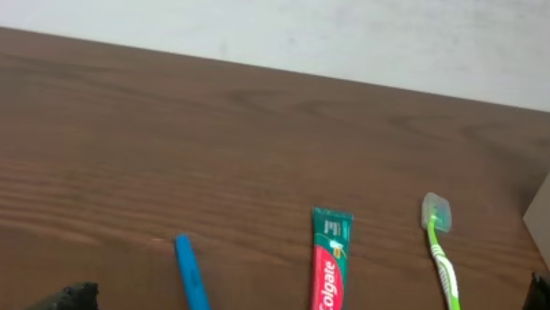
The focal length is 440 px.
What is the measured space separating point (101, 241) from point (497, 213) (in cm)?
34.6

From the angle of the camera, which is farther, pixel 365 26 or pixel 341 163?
pixel 365 26

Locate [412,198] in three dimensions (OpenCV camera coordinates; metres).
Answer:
(0.130, 0.041, 0.411)

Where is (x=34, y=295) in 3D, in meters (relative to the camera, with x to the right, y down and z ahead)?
(-0.145, 0.085, 0.278)

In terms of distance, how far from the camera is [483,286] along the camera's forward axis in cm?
33.2

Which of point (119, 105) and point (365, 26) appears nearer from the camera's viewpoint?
point (119, 105)

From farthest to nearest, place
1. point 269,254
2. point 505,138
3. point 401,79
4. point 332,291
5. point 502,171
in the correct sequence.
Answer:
point 401,79 > point 505,138 > point 502,171 > point 269,254 > point 332,291

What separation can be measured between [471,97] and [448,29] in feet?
0.374

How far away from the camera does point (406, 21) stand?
0.564 m

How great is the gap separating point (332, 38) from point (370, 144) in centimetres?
17.6

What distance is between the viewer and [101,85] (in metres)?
0.504

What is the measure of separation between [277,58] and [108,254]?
37.2 cm

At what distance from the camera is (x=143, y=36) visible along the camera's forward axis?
0.593m

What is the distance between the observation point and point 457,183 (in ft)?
1.456

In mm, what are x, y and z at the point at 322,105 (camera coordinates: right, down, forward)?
(60, -60, 542)

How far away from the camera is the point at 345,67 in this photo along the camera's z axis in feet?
1.986

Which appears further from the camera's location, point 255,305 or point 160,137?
point 160,137

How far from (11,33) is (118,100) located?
0.713ft

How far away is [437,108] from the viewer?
584 millimetres

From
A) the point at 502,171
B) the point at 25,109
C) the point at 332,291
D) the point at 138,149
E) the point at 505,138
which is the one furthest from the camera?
the point at 505,138

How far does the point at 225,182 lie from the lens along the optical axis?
394 millimetres

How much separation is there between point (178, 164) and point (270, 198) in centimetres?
9.1

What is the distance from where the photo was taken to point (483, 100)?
626 millimetres
